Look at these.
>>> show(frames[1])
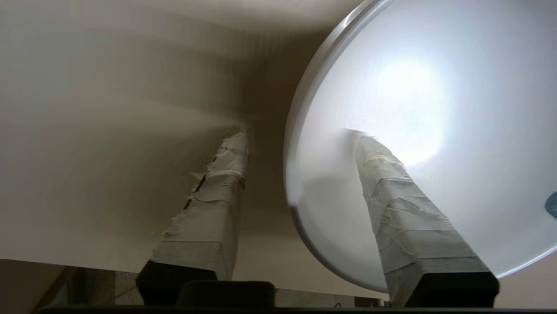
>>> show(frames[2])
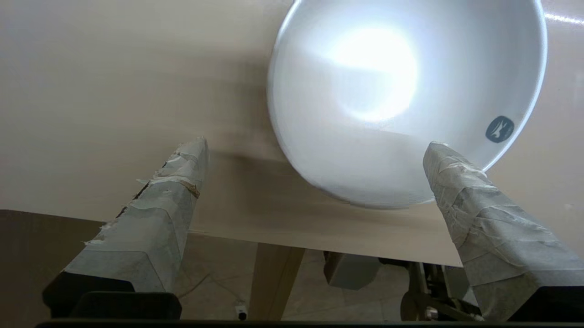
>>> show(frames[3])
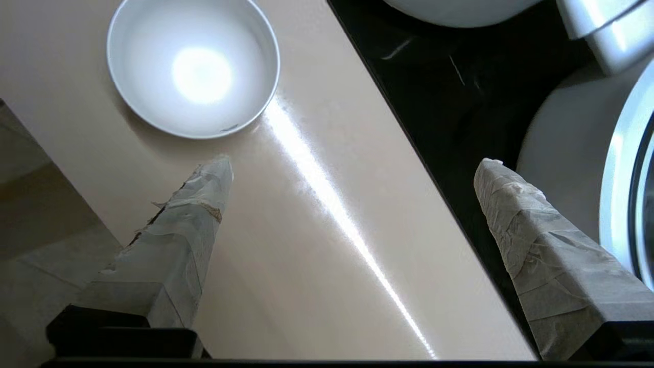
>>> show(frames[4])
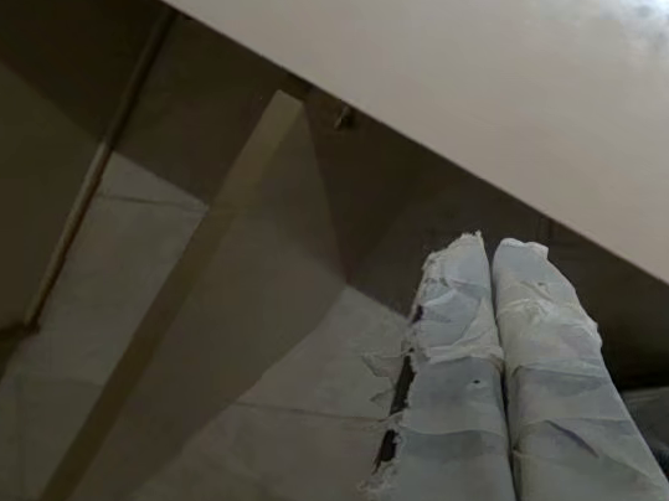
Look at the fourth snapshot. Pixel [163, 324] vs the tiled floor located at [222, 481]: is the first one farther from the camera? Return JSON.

{"value": false}

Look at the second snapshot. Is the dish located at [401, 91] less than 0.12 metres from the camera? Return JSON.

{"value": false}

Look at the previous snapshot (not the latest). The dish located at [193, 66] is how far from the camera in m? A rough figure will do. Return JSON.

{"value_m": 0.3}

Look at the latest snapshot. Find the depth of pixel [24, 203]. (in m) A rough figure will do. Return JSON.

{"value_m": 1.2}

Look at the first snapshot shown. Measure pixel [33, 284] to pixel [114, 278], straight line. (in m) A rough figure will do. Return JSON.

{"value_m": 0.7}

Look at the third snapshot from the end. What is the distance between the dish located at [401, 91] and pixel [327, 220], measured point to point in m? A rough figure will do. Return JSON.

{"value_m": 0.1}

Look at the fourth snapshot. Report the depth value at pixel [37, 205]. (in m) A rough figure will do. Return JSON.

{"value_m": 1.2}

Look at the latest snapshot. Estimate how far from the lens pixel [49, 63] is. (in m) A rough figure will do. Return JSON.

{"value_m": 1.1}

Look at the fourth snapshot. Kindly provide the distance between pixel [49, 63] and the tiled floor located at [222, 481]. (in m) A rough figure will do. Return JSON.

{"value_m": 0.7}

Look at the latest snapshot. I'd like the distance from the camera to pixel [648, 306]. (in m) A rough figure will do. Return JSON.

{"value_m": 1.2}

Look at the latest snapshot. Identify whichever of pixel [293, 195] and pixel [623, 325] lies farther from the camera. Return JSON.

{"value": "pixel [623, 325]"}

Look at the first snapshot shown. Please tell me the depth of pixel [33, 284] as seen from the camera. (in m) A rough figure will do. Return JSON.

{"value_m": 0.7}

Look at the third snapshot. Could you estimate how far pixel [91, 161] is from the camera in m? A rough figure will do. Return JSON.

{"value_m": 0.3}

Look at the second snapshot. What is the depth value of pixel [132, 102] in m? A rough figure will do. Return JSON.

{"value_m": 0.2}

